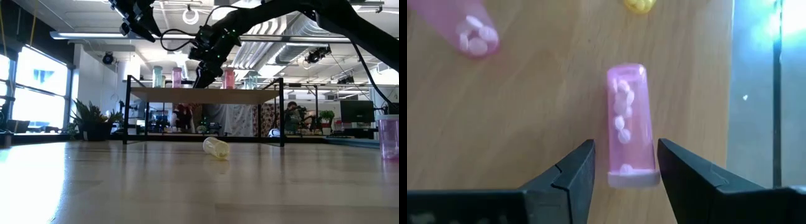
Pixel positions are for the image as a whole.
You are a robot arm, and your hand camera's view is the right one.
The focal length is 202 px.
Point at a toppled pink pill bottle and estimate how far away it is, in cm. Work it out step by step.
Location: (626, 121)
Endpoints: (631, 64), (634, 186)
Span in pixels = sqrt((634 - 631)^2 + (186 - 64)^2) = 122 px
Real span: about 6.9 cm
Distance from the camera = focal length * real span / span in pixels = 202 * 6.9 / 122 = 11.4 cm
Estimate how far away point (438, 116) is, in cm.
9.9
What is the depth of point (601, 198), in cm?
11.2
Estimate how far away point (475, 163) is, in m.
0.10
